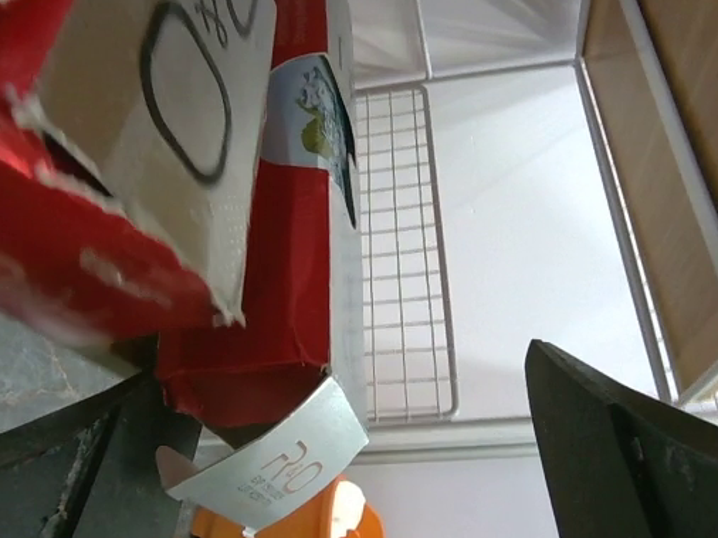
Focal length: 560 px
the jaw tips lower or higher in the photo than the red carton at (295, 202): lower
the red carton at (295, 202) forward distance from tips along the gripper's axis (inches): 0.3
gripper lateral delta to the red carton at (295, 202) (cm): left 1.4
